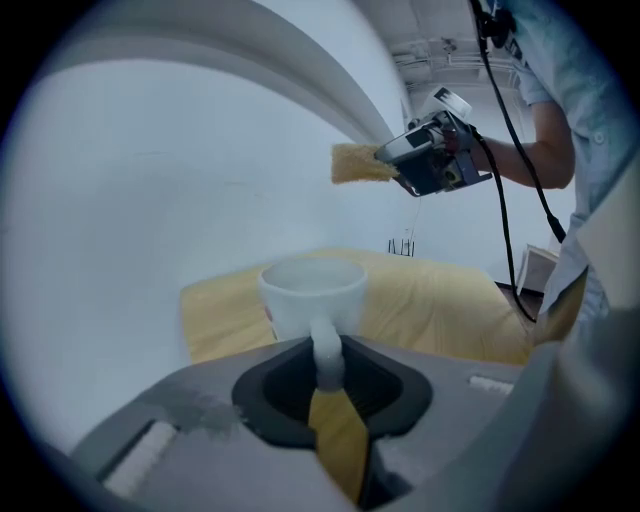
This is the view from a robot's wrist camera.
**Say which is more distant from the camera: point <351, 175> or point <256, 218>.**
point <256, 218>

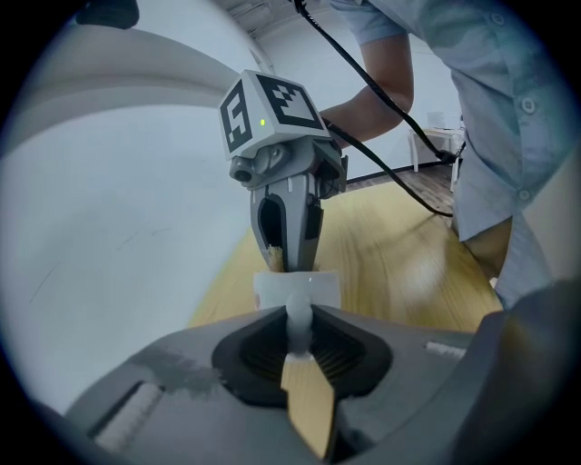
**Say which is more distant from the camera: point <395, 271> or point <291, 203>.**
point <395, 271>

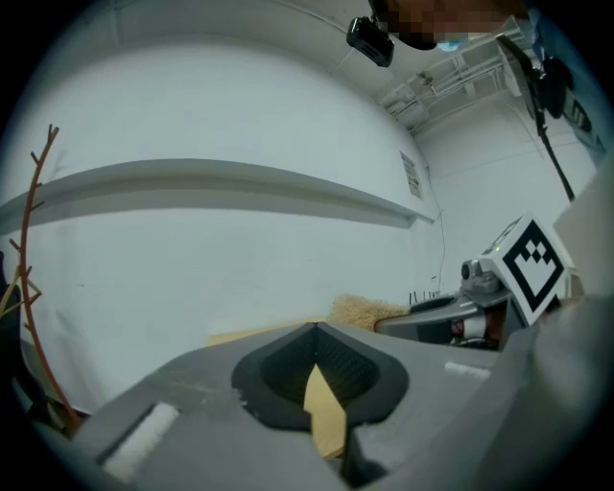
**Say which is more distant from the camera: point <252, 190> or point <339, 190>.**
point <339, 190>

